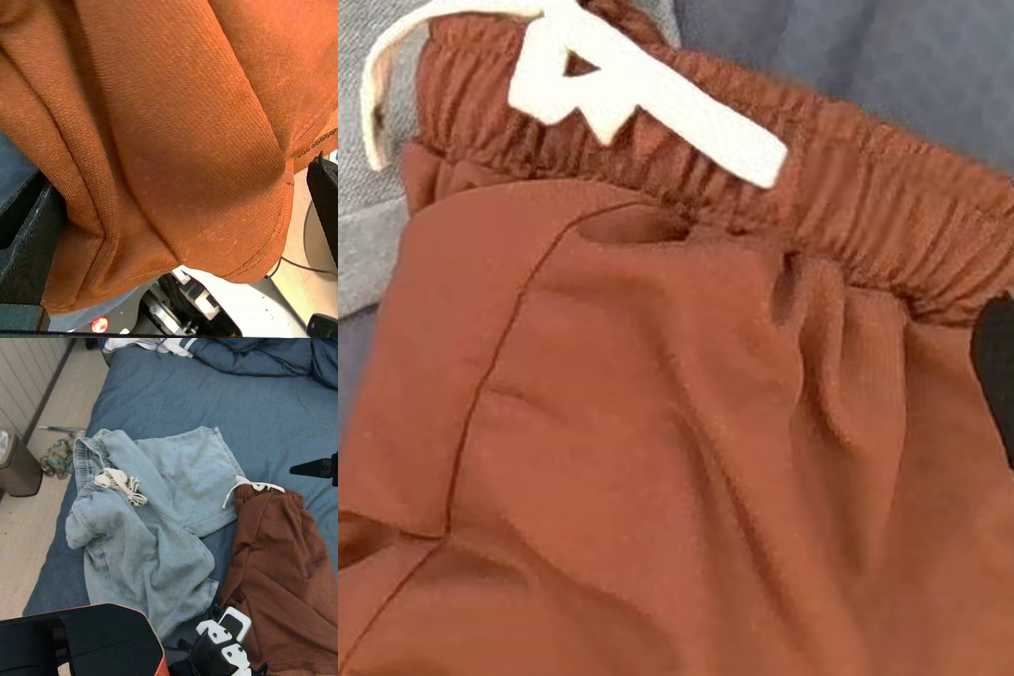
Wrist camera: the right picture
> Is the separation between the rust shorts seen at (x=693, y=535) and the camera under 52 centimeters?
yes
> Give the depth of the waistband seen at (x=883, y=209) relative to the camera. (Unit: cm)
25.0 centimeters
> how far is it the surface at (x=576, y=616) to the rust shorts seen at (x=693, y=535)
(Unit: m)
0.046 meters
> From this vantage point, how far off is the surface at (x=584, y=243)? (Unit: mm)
230 millimeters
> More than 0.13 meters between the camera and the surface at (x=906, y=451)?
yes
